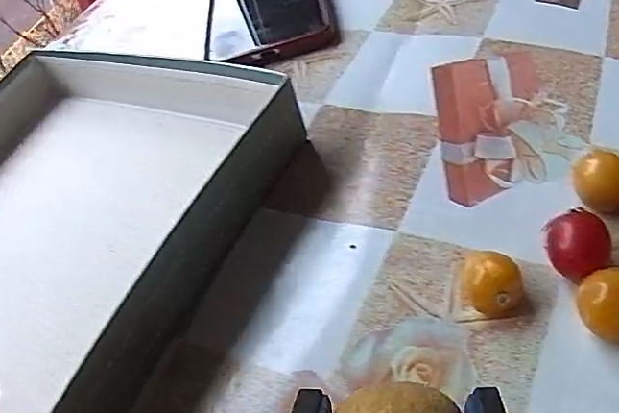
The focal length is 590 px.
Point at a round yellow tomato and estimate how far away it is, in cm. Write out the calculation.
Location: (608, 299)
Endpoints: (610, 267), (610, 341)
Span in pixels = 341 − 267 = 74 px
Physical span ≈ 2.3 cm
Depth = focal length × physical span / span in pixels = 590 × 2.3 / 74 = 18.3 cm
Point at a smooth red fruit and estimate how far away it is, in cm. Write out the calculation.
Location: (577, 242)
Endpoints: (549, 258), (608, 229)
Span in pixels = √((608 − 549)² + (258 − 229)²) = 66 px
Physical span ≈ 2.2 cm
Depth = focal length × physical span / span in pixels = 590 × 2.2 / 66 = 19.7 cm
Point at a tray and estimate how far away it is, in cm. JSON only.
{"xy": [81, 207], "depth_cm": 25.7}
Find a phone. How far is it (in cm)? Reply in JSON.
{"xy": [267, 9], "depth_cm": 32.9}
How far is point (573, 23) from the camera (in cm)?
28.9
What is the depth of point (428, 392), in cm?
11.3
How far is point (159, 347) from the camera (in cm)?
20.3
